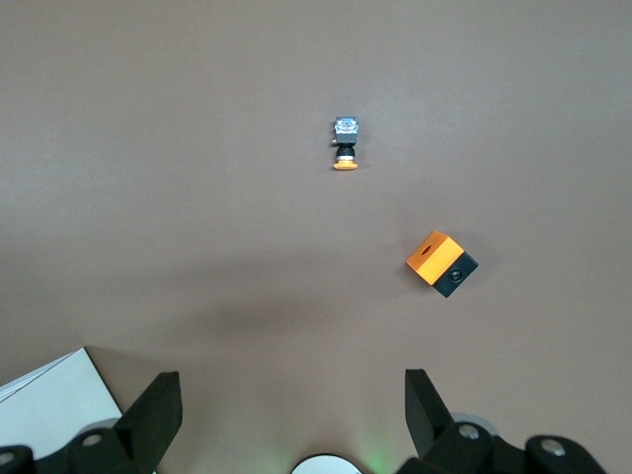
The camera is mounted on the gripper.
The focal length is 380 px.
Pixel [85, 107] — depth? Approximately 0.616 m.
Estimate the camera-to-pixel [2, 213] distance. Approximately 0.646 m.
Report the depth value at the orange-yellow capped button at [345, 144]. Approximately 0.593 m.
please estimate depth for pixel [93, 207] Approximately 0.642 m.
